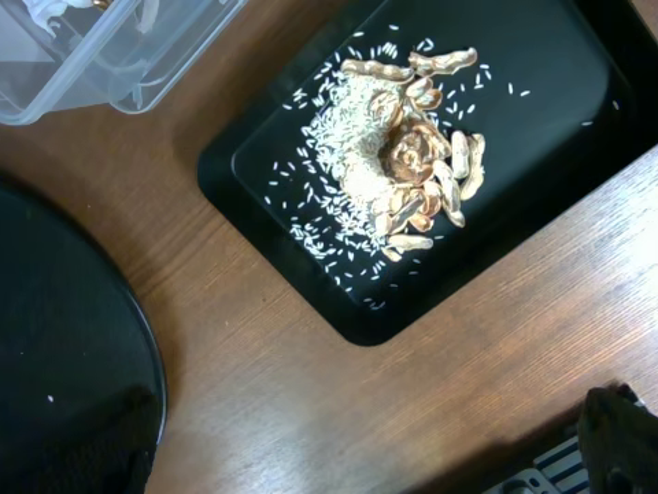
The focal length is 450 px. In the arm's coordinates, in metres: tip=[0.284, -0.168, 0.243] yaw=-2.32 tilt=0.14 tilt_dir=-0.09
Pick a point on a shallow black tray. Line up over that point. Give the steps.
Shallow black tray: pixel (566, 48)
Spot straight below the gripper: (397, 191)
Gap right in the picture ≈ 0.107 m
Gap up in the picture ≈ 0.096 m
Picture right, in the arm's axes = (cos(yaw), sin(yaw)) = (cos(-2.32), sin(-2.32)) = (-0.681, -0.732)
Picture up, in the arm's axes = (-sin(yaw), cos(yaw)) = (0.732, -0.681)
Move = gap right × picture right + gap up × picture up = 0.107 × (-0.681, -0.732) + 0.096 × (0.732, -0.681) = (-0.003, -0.144) m
New position = tip + move = (0.284, -0.168) + (-0.003, -0.144) = (0.281, -0.312) m
Distance to move = √((-0.003)² + (-0.144)²) = 0.144 m
Lined up already (within 0.02 m)? 0.144 ≥ 0.02, so no
